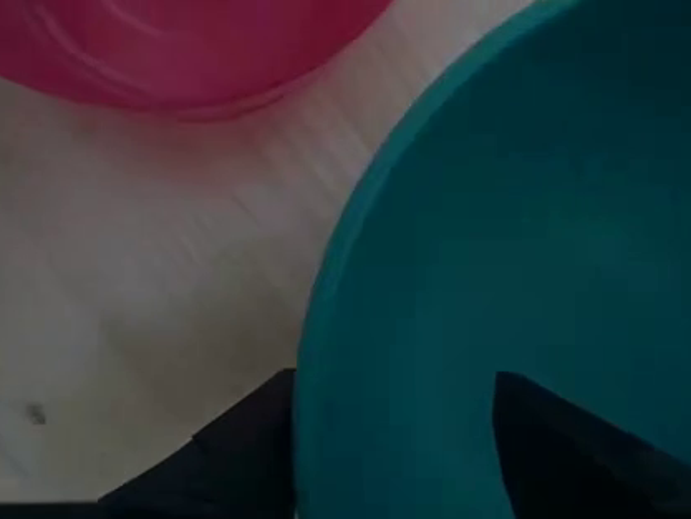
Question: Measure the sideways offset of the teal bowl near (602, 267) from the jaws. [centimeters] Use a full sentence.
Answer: The left-right offset of the teal bowl near (602, 267) with respect to the end effector is 5.0 centimeters to the right.

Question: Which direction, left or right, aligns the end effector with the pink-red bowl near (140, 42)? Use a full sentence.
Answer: Relative to the gripper, the pink-red bowl near (140, 42) is on the left.

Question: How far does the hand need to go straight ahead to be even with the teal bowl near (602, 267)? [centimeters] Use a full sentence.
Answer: The gripper's remaining advance to be level with the teal bowl near (602, 267) is 2.5 centimeters.

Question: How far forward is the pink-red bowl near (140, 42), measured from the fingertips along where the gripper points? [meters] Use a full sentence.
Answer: Ignoring sideways offset, the pink-red bowl near (140, 42) is ahead of the fingertips along the approach axis by 0.057 meters.

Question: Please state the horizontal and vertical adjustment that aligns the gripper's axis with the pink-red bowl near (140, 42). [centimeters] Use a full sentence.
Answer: The in-plane displacement from the gripper axis to the pink-red bowl near (140, 42) amounts to 6.3 centimeters to the left and 7.0 centimeters up.

